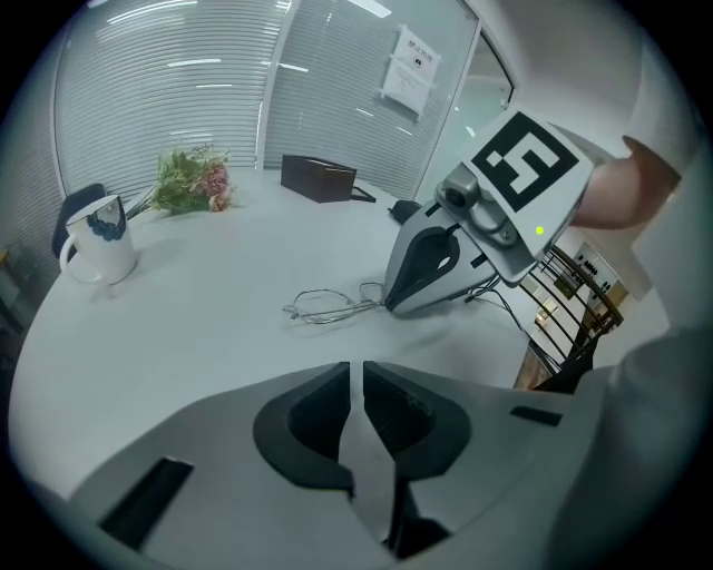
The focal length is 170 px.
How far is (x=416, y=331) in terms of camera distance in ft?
0.575

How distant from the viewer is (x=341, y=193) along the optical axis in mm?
447

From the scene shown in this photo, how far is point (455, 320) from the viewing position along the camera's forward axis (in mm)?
205

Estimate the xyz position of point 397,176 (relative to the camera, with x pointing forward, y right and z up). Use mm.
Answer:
(1028, 286, 731)

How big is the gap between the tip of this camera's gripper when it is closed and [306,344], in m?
0.055

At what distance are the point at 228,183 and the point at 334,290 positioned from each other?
1.069ft

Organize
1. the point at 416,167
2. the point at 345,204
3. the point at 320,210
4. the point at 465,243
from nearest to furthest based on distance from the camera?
1. the point at 465,243
2. the point at 320,210
3. the point at 345,204
4. the point at 416,167

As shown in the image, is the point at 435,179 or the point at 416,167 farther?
the point at 435,179

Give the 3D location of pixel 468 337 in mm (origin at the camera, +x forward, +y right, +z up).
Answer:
(186, 144, -71)

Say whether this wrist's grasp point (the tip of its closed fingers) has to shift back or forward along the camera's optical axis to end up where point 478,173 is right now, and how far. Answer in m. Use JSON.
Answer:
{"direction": "back", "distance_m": 0.022}

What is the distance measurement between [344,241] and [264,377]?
236 millimetres

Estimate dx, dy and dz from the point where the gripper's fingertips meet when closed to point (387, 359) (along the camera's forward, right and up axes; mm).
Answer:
(32, 20, -16)

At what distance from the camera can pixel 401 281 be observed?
0.163 meters

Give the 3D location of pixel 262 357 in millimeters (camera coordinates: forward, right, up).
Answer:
(114, -72, -59)

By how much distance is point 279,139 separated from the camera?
23.14 inches

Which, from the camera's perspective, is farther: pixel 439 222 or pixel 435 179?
pixel 435 179

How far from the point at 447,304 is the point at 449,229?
0.131 meters

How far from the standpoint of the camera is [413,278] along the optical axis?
17.1 cm

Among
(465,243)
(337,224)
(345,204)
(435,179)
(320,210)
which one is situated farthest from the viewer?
(435,179)

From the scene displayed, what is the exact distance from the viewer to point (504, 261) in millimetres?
100

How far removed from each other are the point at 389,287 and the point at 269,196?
39.6 centimetres

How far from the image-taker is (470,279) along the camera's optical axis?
12.0 cm

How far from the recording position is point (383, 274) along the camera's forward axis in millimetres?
240

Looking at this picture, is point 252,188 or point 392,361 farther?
point 252,188

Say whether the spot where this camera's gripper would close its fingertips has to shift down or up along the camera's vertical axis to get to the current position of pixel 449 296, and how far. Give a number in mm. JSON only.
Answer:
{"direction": "up", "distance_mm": 41}

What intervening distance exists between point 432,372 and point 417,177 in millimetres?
1367

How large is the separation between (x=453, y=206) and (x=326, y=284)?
0.152m
